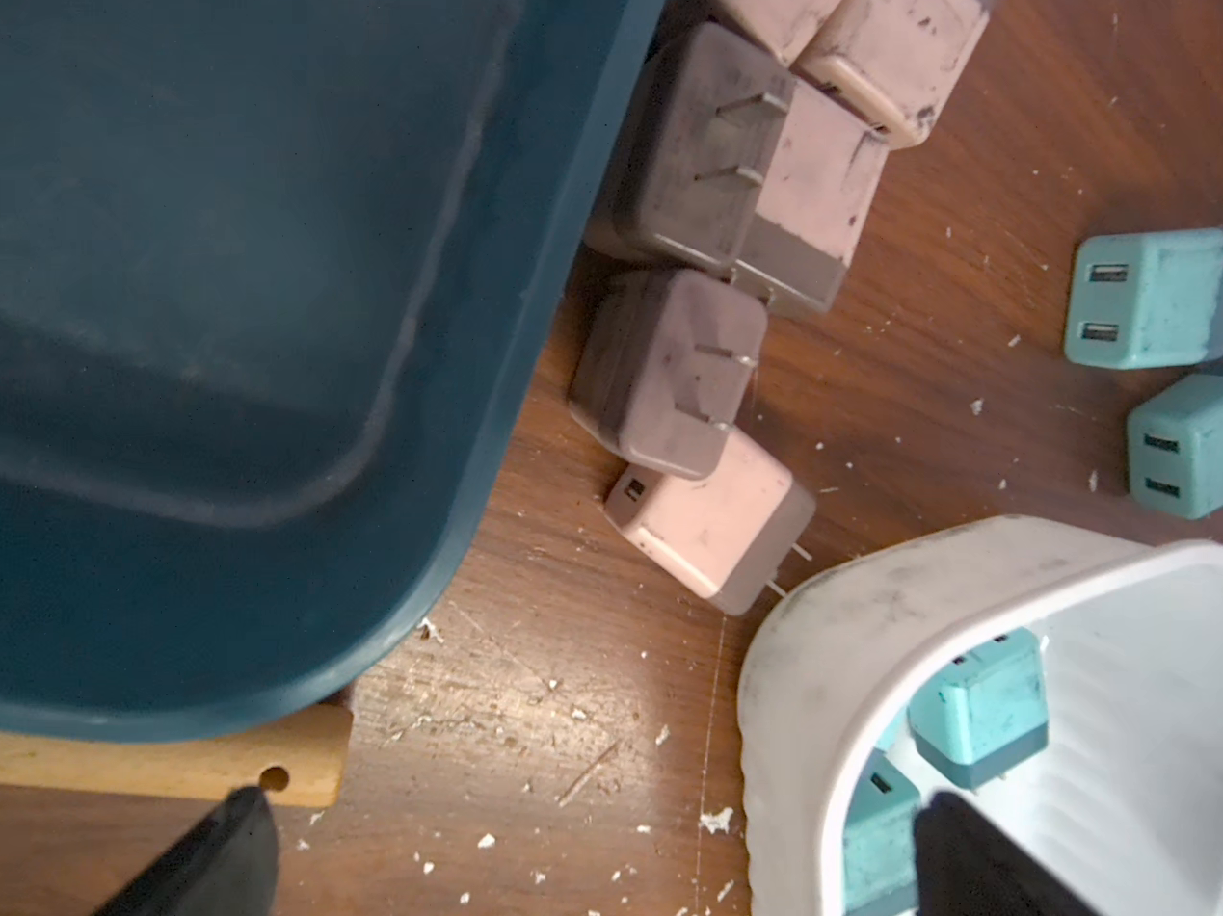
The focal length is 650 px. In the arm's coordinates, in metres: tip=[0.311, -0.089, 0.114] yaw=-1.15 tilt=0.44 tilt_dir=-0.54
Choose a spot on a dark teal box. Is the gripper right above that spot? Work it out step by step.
Dark teal box: pixel (59, 210)
Going straight down, the gripper lands at: (465, 531)
Gap right in the picture ≈ -0.082 m
Gap up in the picture ≈ 0.079 m
Picture right, in the arm's axes = (cos(yaw), sin(yaw)) = (cos(-1.15), sin(-1.15)) = (0.408, -0.913)
Picture up, in the arm's axes = (-sin(yaw), cos(yaw)) = (0.913, 0.408)
Move = gap right × picture right + gap up × picture up = -0.082 × (0.408, -0.913) + 0.079 × (0.913, 0.408) = (0.039, 0.107) m
Target = tip + move = (0.311, -0.089) + (0.039, 0.107) = (0.350, 0.018) m
Length of the move = √(0.039² + 0.107²) = 0.114 m
Lined up (within 0.02 m)? 0.114 ≥ 0.02, so no
